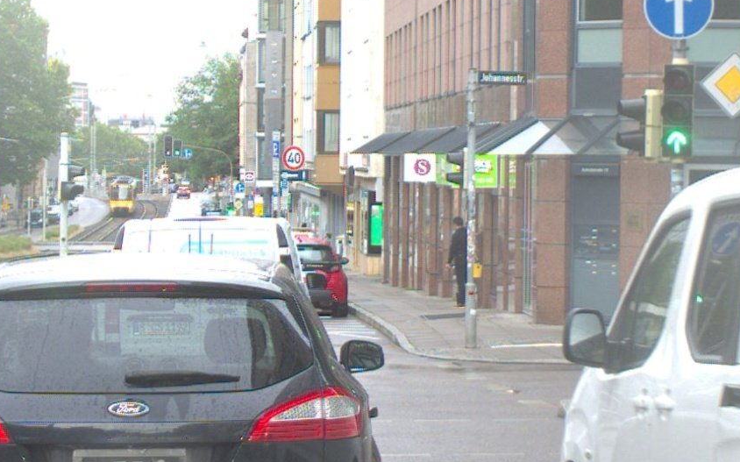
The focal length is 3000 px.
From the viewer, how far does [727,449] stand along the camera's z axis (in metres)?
8.86

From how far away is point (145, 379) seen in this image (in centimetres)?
1000

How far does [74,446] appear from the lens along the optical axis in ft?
32.7

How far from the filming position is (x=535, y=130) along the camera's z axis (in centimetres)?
4714

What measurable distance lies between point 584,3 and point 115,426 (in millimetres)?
37426

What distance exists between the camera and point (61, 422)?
997 centimetres

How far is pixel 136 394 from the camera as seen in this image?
9936 millimetres

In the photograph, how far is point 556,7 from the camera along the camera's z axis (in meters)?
50.1

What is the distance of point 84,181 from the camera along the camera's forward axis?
4396cm

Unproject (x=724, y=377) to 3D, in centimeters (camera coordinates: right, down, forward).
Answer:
(107, 44, 912)

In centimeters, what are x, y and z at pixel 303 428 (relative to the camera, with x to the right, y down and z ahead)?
(-22, 66, 1005)

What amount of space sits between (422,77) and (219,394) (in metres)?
69.5

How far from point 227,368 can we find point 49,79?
54.0 feet

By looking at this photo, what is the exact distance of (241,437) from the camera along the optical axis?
9.98m

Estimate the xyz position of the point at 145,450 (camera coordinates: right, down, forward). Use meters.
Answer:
(-0.75, 0.72, 9.96)
